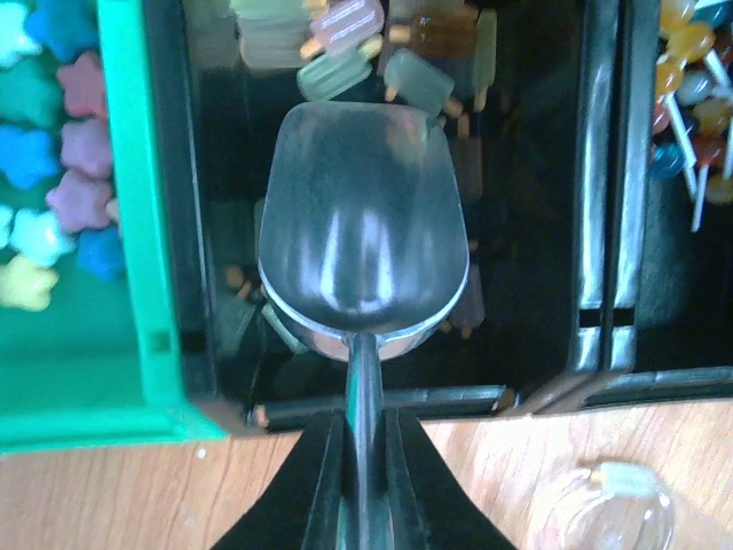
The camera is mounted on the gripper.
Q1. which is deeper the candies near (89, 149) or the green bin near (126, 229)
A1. The candies

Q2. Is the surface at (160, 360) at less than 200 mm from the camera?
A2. Yep

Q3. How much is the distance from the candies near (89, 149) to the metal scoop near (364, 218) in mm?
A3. 114 mm

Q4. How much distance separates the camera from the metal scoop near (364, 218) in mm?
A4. 126 mm

